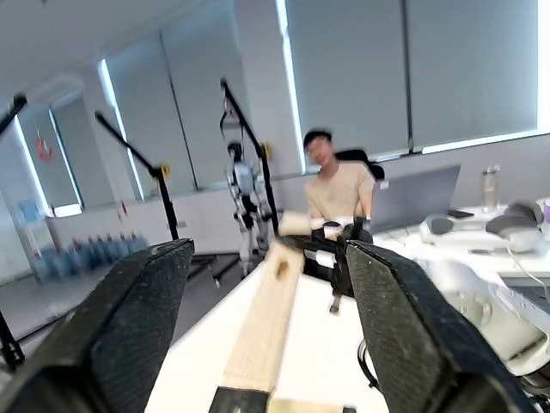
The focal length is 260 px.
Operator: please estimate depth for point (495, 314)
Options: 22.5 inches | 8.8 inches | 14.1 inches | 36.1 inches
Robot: 8.8 inches
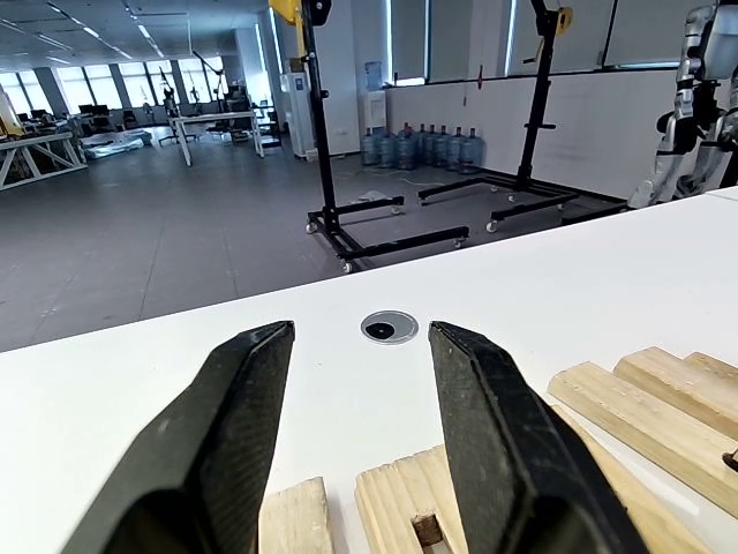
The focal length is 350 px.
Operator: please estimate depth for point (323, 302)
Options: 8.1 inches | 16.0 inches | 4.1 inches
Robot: 16.0 inches
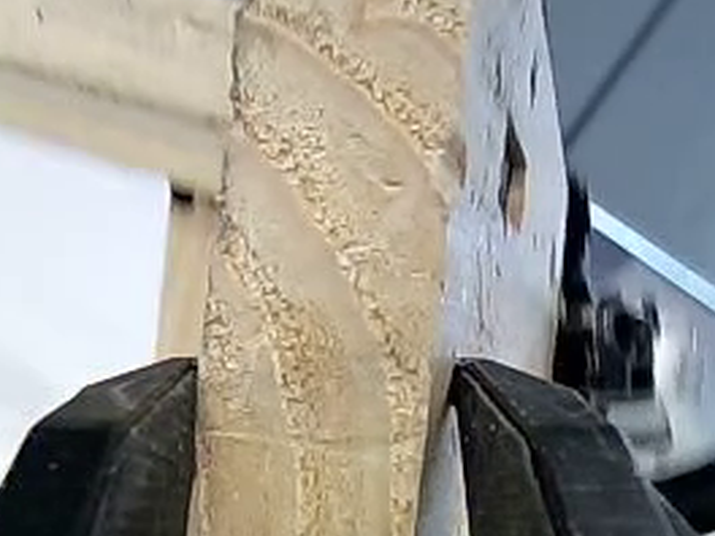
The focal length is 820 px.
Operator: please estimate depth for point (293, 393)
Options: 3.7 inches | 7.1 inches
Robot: 3.7 inches
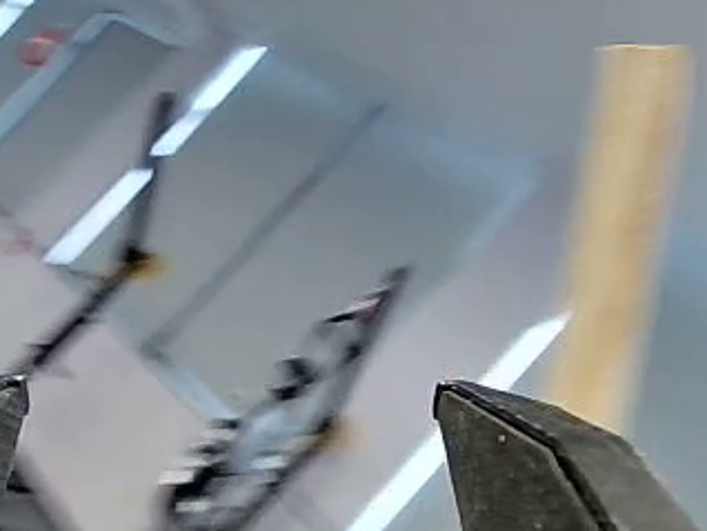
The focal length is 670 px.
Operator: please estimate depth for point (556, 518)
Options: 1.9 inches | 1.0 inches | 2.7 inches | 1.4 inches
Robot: 2.7 inches
